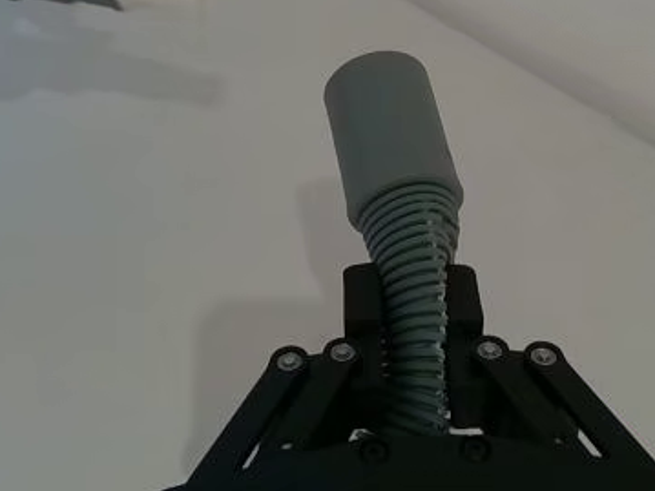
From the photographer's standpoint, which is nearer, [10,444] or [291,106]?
[10,444]

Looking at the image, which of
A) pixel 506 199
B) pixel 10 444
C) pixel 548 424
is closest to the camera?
pixel 548 424

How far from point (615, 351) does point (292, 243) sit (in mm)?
129

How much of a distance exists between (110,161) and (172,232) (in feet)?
0.148

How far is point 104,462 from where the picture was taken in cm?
22.1

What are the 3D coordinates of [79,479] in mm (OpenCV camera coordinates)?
(-72, 68, 217)

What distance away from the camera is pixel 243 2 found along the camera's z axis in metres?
0.374

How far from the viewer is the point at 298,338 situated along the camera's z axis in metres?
0.253

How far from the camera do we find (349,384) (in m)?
0.150

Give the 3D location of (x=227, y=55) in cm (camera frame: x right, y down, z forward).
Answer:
(-4.8, -9.2, 34.4)

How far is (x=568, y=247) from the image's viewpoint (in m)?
0.293

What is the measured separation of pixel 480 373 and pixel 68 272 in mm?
166

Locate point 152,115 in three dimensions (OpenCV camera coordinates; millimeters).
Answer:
(-75, -56, 313)

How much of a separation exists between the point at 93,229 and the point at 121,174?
0.029 meters

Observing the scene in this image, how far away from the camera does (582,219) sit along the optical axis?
0.996 feet

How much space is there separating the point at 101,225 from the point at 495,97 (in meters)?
0.195

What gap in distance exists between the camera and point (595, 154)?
33.1cm

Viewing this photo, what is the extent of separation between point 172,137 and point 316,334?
111 mm

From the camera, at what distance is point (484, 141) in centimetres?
32.7

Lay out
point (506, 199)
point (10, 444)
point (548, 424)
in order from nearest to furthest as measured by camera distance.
point (548, 424), point (10, 444), point (506, 199)

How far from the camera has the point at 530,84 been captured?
14.17 inches

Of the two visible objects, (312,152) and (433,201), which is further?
(312,152)
